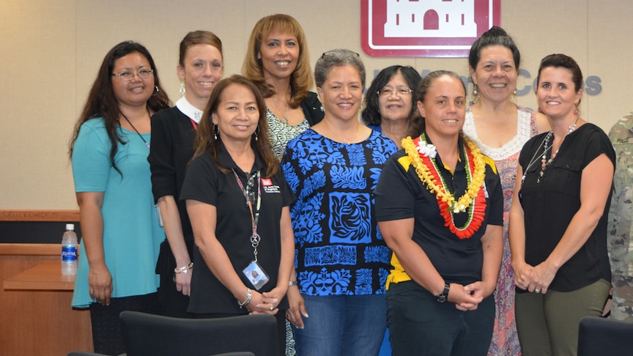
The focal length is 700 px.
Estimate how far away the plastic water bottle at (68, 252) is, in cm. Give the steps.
Edges: (70, 223), (69, 276)
Physical size ≈ 28.0 cm
Size in pixels = √((70 − 69)² + (276 − 223)²) = 53 px
Depth = focal length × physical size / size in pixels = 700 × 28.0 / 53 = 369.8 cm
